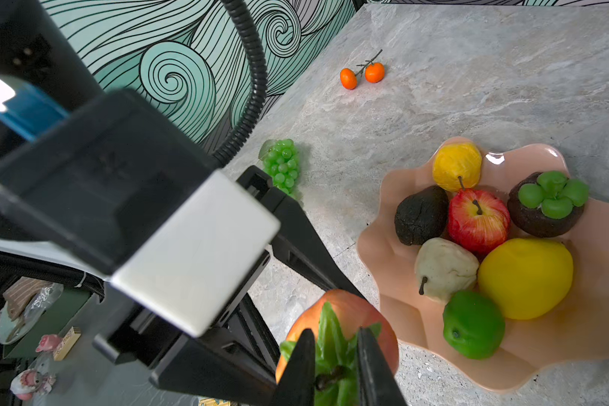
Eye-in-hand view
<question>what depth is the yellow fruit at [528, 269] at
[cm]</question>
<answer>22.8 centimetres</answer>
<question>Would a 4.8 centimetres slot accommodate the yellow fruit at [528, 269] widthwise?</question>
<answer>no</answer>
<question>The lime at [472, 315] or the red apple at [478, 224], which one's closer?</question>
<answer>the lime</answer>
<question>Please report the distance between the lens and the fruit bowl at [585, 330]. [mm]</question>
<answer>210 millimetres</answer>
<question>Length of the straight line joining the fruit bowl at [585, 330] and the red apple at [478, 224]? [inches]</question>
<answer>4.4 inches</answer>
